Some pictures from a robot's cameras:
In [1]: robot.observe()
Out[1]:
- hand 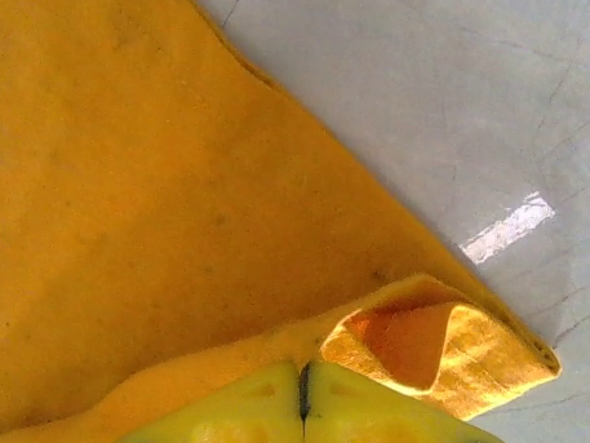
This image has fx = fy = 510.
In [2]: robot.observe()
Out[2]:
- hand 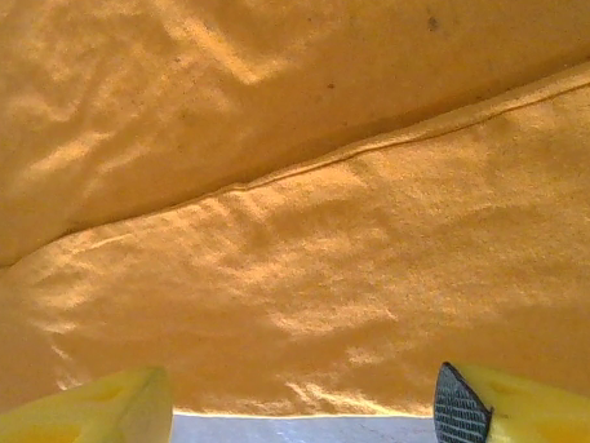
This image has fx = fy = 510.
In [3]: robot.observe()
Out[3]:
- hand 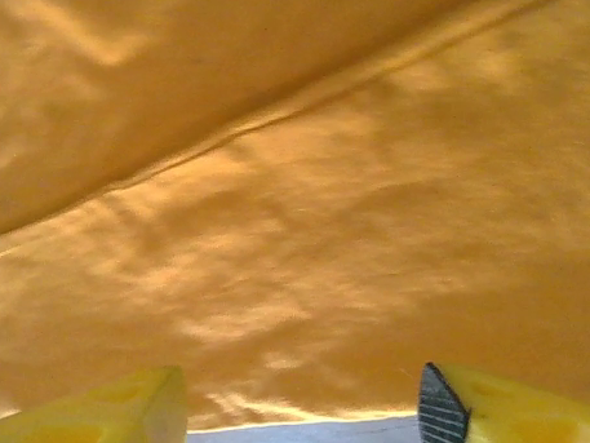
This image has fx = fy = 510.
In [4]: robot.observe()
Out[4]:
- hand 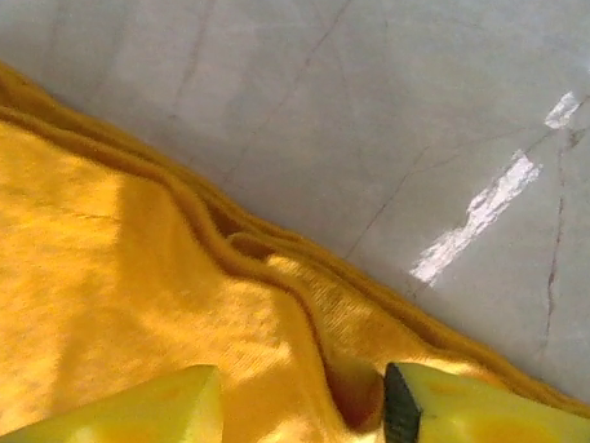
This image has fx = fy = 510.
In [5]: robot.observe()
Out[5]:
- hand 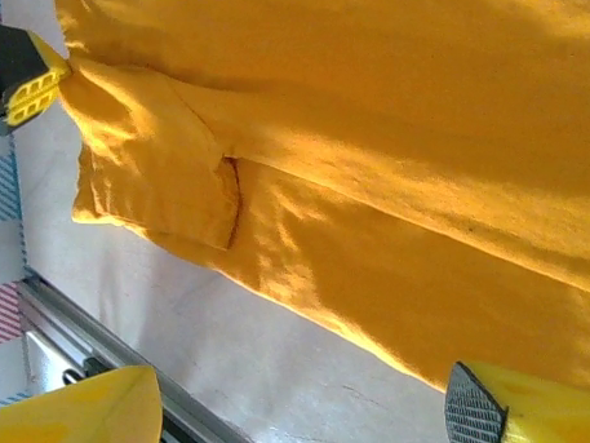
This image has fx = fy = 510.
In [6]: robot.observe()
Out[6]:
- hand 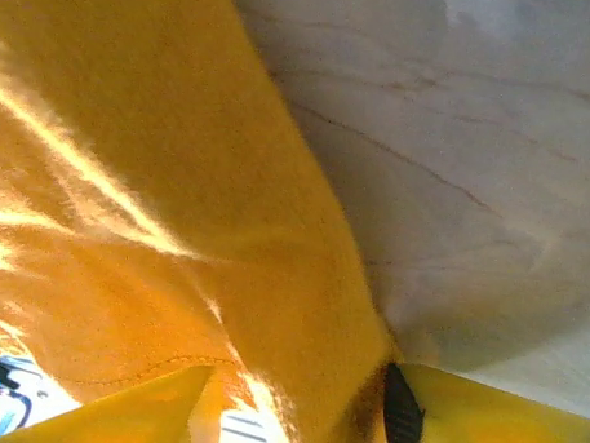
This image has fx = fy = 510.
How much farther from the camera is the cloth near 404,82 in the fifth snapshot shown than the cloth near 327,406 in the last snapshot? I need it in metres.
0.142 metres

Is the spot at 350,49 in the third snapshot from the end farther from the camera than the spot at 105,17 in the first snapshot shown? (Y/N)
N

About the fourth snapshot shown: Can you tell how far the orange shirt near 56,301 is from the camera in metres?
about 0.117 metres

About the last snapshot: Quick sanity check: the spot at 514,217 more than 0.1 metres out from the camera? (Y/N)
N

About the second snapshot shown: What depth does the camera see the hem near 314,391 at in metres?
about 0.235 metres

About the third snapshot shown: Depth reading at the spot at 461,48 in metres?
about 0.118 metres

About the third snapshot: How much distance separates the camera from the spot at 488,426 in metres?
about 0.067 metres

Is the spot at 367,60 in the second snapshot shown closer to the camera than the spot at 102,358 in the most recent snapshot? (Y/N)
N

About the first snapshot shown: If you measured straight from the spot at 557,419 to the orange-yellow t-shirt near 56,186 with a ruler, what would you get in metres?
about 0.171 metres

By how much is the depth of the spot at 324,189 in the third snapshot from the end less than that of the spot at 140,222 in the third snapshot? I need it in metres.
0.077 metres

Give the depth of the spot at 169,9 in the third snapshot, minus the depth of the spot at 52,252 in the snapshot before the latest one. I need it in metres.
-0.443 metres

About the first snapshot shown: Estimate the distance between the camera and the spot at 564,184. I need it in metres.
about 0.124 metres

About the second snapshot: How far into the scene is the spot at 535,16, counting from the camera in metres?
about 0.136 metres

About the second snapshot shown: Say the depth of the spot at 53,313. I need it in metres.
about 0.300 metres

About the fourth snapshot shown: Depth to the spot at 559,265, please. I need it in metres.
about 0.109 metres

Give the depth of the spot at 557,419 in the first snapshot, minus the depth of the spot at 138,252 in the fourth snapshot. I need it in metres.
0.058 metres

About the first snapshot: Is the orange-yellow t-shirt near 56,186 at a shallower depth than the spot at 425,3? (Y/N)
N

